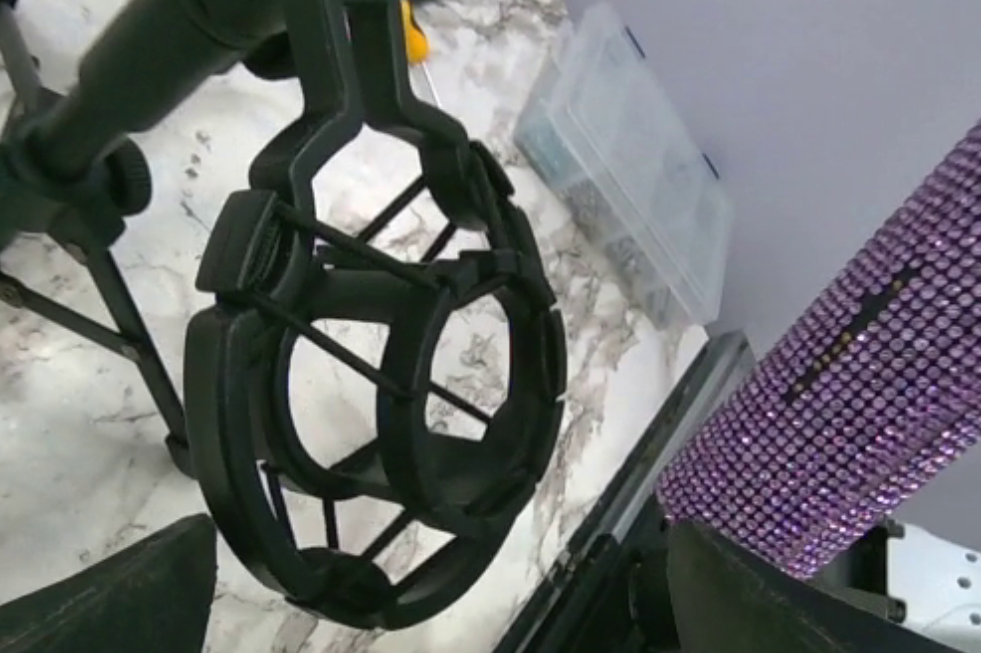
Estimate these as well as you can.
Operator: Report the distance the glittery purple microphone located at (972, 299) lies ahead of the fingertips along the gripper's heading. Report lengths in centimetres. Leave out the unit.
Robot: 1.1
Operator: lateral offset of the glittery purple microphone from the end effector's fingertips. Report lengths in centimetres. Leave out the unit. Positive means left.
Robot: -8.3
